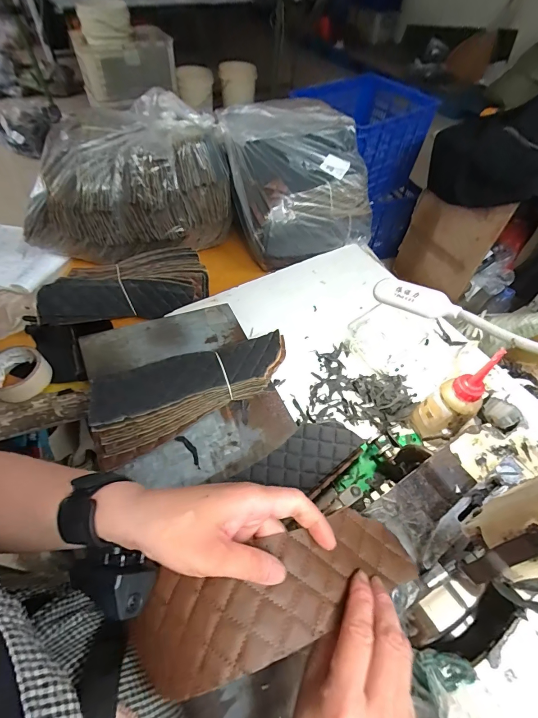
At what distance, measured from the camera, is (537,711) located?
0.244 metres

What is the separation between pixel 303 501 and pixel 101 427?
29.1 centimetres

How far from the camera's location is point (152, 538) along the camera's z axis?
0.223 metres

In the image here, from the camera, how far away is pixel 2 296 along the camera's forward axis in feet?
2.281

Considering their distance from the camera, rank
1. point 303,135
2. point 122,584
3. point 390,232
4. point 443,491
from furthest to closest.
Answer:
point 390,232 > point 303,135 > point 443,491 > point 122,584

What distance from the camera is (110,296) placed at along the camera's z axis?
644mm

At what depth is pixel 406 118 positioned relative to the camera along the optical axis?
1465mm

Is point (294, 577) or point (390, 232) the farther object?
point (390, 232)

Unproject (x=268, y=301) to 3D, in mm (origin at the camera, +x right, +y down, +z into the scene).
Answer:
(0, -107, 655)

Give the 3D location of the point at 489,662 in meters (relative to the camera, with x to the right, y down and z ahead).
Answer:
(0.163, 0.224, 0.260)

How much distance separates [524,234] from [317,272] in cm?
139.9

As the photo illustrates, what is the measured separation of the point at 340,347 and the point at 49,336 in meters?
0.531

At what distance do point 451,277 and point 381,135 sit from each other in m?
0.645

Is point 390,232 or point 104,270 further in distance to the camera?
point 390,232

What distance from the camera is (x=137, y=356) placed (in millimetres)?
584

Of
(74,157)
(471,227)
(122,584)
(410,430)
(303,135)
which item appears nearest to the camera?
(122,584)

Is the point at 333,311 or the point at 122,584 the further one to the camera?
the point at 333,311

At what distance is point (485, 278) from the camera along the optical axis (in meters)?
1.549

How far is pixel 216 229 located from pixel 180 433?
48.0 centimetres

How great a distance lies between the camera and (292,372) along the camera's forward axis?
1.857 ft

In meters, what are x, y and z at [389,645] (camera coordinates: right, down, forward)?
(0.077, 0.182, 0.224)

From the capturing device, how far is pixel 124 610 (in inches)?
9.42

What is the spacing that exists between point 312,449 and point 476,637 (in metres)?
0.227
